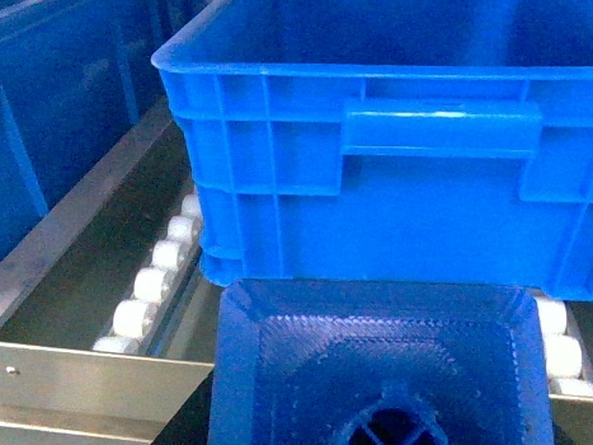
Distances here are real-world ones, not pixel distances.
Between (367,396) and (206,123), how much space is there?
0.259 metres

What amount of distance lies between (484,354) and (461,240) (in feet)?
0.912

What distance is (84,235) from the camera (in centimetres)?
41.3

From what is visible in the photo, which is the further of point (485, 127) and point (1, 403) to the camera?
point (1, 403)

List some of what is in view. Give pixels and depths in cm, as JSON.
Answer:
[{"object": "crate", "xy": [436, 173], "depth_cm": 29.7}, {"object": "shelf rail", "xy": [42, 379], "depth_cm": 32.4}]

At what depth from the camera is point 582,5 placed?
44.3 cm

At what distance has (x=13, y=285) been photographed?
35.9cm

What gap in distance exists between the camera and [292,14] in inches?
25.70

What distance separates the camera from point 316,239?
1.108 ft

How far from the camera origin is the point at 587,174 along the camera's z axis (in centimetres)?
28.7

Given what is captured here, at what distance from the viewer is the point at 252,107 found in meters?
0.286

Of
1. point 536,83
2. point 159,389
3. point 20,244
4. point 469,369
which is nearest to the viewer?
point 469,369

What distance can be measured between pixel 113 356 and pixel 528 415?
0.921 ft

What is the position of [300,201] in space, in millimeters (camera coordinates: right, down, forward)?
(2, -13, 320)

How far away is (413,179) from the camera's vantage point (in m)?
0.301

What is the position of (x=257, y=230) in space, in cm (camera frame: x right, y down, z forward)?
(-2.6, 0.6, 33.7)

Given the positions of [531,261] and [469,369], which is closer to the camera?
[469,369]

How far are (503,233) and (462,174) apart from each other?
0.055 metres
